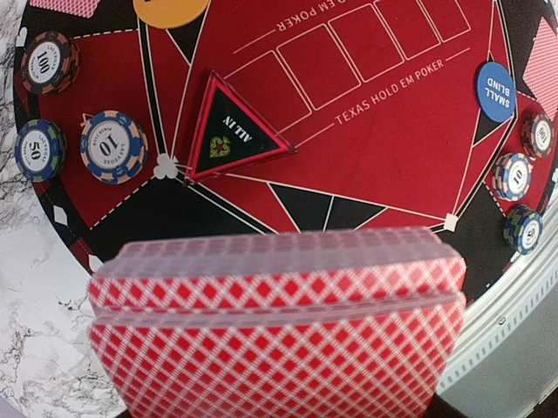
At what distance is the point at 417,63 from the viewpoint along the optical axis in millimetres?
167

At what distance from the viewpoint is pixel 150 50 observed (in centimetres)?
14.5

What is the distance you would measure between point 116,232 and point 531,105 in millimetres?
349

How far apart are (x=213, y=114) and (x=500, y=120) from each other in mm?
214

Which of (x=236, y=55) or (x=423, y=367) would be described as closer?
(x=423, y=367)

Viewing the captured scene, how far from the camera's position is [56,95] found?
14.1 centimetres

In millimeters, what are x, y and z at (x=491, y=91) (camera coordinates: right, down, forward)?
(160, -95, 175)

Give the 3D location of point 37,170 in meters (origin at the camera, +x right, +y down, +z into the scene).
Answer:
(-0.156, -0.028, 0.140)

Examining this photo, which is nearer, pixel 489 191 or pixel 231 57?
pixel 231 57

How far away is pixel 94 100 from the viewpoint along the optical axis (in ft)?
0.484

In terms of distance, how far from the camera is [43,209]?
0.162m

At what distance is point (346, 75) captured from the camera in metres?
0.165

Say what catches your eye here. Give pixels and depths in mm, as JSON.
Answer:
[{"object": "blue disc", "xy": [495, 91], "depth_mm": 175}]

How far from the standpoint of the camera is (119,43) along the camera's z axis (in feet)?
0.459

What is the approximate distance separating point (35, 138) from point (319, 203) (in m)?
0.190

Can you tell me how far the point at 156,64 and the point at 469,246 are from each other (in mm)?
267

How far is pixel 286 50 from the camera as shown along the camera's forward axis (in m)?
0.156

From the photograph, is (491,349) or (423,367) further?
(491,349)
